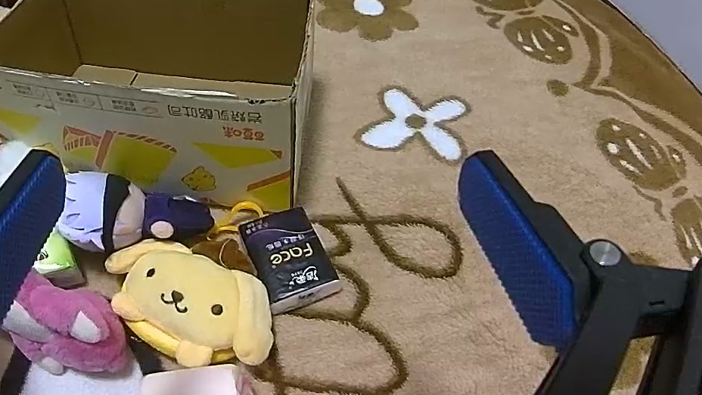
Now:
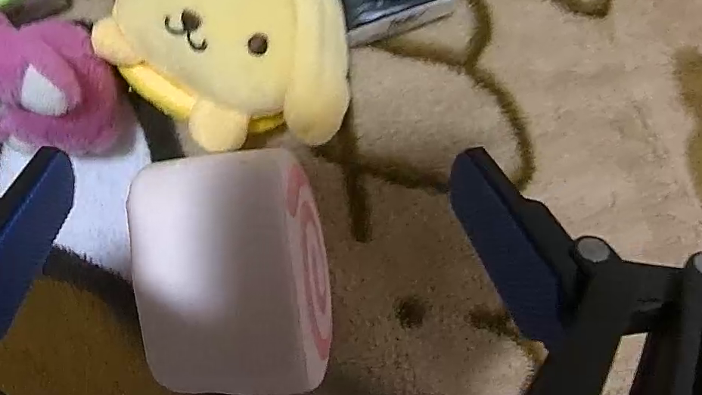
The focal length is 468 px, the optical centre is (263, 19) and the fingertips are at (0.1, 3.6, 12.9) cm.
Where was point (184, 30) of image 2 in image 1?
[173, 301]
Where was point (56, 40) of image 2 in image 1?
[93, 300]
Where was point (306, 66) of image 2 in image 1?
[245, 322]
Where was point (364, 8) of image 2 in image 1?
[281, 290]
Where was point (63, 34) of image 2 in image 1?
[95, 298]
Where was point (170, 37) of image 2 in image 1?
[164, 305]
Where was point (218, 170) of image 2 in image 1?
[197, 373]
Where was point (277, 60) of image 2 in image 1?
[228, 319]
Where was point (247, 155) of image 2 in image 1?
[212, 367]
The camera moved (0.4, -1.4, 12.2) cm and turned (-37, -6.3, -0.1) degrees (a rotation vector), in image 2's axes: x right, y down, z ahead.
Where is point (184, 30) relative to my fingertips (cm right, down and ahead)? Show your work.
Match in image 1: (173, 301)
Lens distortion: too large to triangulate
Estimated depth ≈ 15.0 cm
Right of the camera = (x - centre x) * depth / focal length = (184 - 263) * 15.0 / 468 = -2.5 cm
Down from the camera = (y - centre y) * depth / focal length = (30 - 19) * 15.0 / 468 = 0.4 cm
From the fingertips = (right, down, depth) - fingertips = (-2.5, 0.4, 15.0) - (0.1, 3.6, 12.9) = (-2.6, -3.2, 2.1) cm
Would the fingertips close on that exact spot? no
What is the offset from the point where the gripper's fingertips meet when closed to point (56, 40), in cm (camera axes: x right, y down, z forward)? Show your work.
Match in image 1: (93, 300)
Lens distortion: too large to triangulate
Estimated depth ≈ 15.2 cm
Right of the camera ≈ -7.2 cm
Down from the camera ≈ 0.7 cm
From the fingertips = (right, down, depth) - fingertips = (-7.2, 0.7, 15.2) - (0.1, 3.6, 12.9) = (-7.3, -2.9, 2.3) cm
Would the fingertips close on that exact spot? no
